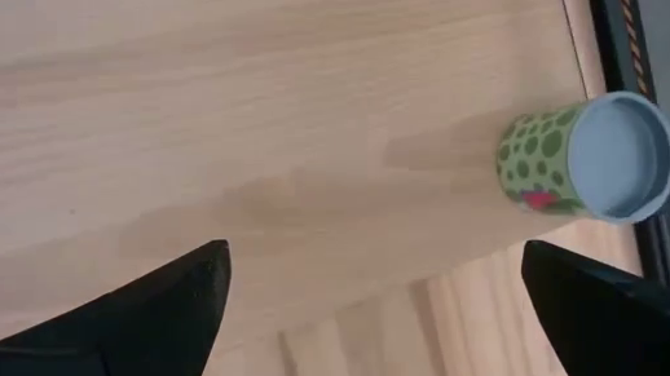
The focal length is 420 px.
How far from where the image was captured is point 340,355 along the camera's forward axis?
38.0cm

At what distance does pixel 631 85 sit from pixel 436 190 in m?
0.33

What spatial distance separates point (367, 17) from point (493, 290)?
30.2cm

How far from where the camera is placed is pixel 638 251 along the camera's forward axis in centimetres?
45.2

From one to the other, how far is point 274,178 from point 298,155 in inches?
0.68

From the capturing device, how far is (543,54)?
25.3 centimetres

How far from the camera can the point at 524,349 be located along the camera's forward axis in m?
0.42

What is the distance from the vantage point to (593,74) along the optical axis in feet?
1.42

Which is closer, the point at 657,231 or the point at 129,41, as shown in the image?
the point at 129,41

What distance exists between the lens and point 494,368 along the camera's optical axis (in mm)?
415

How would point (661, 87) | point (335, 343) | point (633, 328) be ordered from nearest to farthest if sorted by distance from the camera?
point (633, 328) → point (335, 343) → point (661, 87)

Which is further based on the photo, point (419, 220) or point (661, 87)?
point (661, 87)

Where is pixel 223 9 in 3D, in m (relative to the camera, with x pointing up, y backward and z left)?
(0.091, -0.212, 0.057)

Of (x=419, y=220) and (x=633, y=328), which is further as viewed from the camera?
(x=419, y=220)

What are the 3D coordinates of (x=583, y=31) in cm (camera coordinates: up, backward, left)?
(16.4, -43.0, -26.1)

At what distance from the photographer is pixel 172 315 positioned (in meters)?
0.08

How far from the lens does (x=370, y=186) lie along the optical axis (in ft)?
0.76

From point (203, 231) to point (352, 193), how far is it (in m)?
0.08

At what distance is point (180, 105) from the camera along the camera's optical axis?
0.21 meters

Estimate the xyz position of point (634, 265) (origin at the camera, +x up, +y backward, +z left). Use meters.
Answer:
(-0.085, -0.452, -0.329)

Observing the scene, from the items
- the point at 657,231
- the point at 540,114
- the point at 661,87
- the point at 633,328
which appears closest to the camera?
the point at 633,328

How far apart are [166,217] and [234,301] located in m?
0.06

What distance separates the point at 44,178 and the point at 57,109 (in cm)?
3.3
